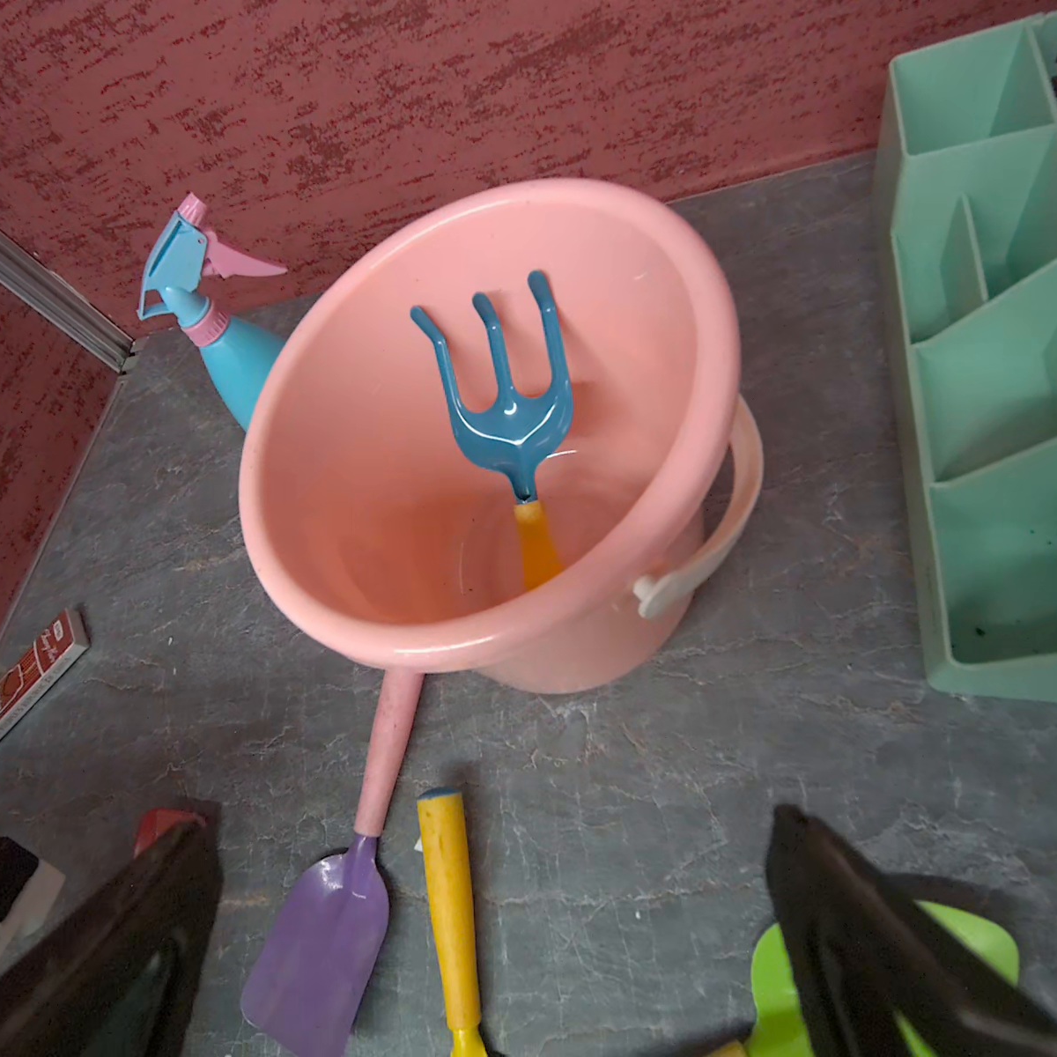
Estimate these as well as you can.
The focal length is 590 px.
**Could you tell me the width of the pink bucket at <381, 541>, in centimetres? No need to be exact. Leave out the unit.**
23

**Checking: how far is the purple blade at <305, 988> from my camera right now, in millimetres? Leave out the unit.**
329

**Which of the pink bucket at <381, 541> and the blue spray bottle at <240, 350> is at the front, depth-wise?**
pink bucket

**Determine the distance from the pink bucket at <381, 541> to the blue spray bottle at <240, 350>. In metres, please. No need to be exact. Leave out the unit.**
0.20

